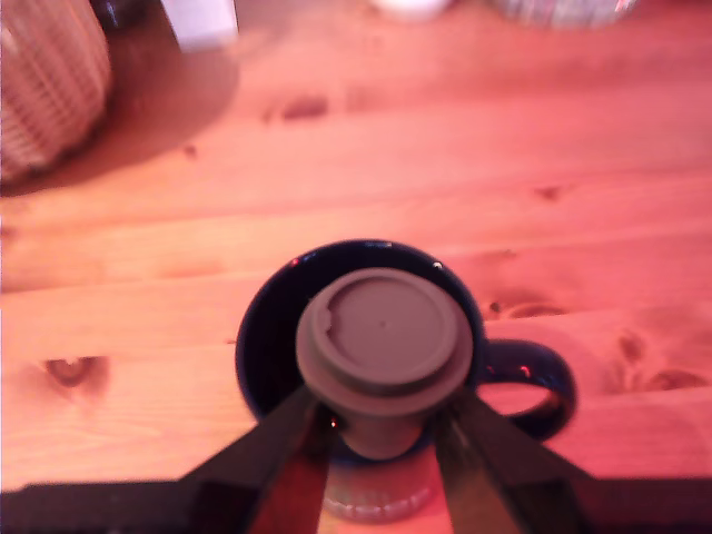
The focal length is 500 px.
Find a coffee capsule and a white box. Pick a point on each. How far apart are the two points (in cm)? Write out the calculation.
Coffee capsule: pixel (382, 334), depth: about 9.7 cm
White box: pixel (200, 17), depth: about 43.9 cm
Difference in the image plane: about 26.8 cm
Depth difference = 43.9 - 9.7 = 34.2 cm
Total distance = sqrt(difference in the image plane^2 + depth difference^2) = sqrt(26.8^2 + 34.2^2) = 43.4 cm
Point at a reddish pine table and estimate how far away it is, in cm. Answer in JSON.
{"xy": [445, 167], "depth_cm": 35.0}
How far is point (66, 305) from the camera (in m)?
0.298
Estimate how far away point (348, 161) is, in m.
0.358
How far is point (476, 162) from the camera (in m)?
0.351
